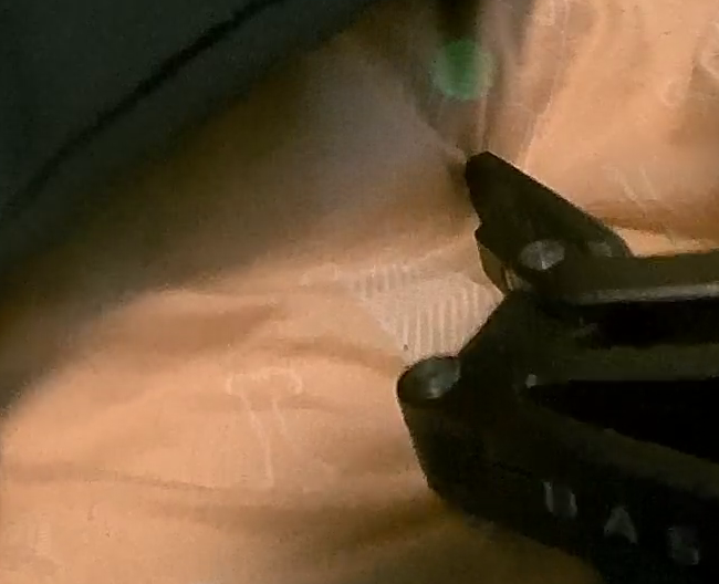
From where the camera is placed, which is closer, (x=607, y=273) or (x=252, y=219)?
(x=607, y=273)

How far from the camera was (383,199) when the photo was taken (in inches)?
4.68

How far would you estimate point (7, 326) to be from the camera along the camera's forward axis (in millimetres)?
109

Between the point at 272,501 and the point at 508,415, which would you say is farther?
the point at 272,501

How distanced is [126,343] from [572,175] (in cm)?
8.7

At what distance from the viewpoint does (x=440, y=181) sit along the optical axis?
12.0 cm

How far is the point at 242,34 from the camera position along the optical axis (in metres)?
0.104

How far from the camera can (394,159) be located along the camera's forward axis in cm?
11.9

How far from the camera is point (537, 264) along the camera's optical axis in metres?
0.092

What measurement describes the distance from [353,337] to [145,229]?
1.61 inches

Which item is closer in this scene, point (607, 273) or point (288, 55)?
point (607, 273)

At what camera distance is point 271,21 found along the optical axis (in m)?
0.106

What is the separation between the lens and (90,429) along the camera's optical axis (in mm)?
106

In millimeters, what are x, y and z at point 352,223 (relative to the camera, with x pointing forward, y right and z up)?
(118, -1, 12)

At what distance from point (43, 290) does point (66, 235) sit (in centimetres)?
1.4

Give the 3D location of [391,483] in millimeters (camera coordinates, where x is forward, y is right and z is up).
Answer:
(106, 6, -31)

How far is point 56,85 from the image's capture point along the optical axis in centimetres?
10.5

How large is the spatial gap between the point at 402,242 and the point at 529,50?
4.9cm

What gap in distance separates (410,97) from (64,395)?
0.269ft

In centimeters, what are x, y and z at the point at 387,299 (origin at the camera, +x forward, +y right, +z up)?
(11.5, 0.5, -0.1)
